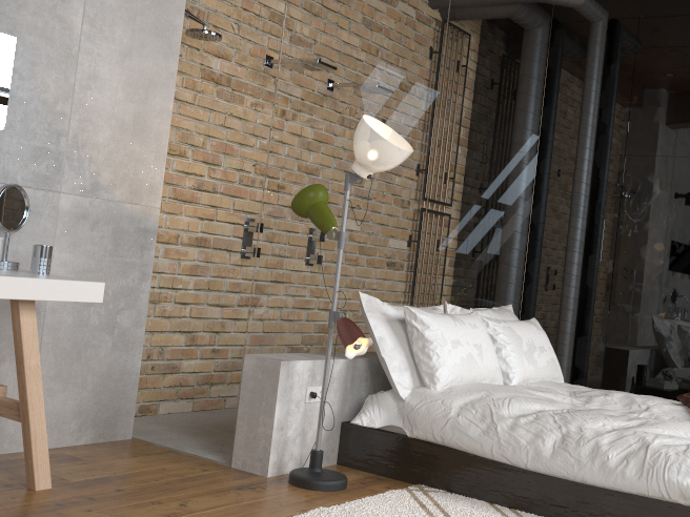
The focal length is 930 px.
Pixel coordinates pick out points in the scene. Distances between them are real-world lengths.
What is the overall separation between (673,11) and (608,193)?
144 cm

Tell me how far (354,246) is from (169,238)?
3.56ft

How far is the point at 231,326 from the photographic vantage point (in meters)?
5.61

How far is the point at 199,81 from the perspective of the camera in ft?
17.1

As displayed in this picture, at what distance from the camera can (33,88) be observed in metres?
3.86

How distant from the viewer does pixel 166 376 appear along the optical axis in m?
5.22

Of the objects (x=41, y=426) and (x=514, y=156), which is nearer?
(x=41, y=426)

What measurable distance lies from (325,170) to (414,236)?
92cm

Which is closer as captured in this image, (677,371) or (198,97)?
(198,97)

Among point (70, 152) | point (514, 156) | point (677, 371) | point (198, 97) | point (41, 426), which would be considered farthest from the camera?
point (677, 371)

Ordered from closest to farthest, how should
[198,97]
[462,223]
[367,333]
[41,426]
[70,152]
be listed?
[41,426]
[70,152]
[367,333]
[198,97]
[462,223]

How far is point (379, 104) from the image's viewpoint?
4.79m

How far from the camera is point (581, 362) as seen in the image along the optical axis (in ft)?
23.2

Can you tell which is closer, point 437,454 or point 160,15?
point 437,454

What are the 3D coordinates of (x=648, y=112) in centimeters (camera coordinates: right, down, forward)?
(228, -109, 690)

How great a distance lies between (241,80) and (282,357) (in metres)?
2.03

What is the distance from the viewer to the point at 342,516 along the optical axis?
3.45 m

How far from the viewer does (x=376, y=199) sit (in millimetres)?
4846

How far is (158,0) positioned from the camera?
435 centimetres

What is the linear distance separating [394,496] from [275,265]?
3.76 ft

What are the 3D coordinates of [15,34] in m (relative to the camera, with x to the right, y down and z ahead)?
(-1.32, -0.90, 3.77)

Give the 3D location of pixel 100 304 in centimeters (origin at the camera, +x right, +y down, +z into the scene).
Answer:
(-110, 20, 425)

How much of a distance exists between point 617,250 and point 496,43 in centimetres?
206
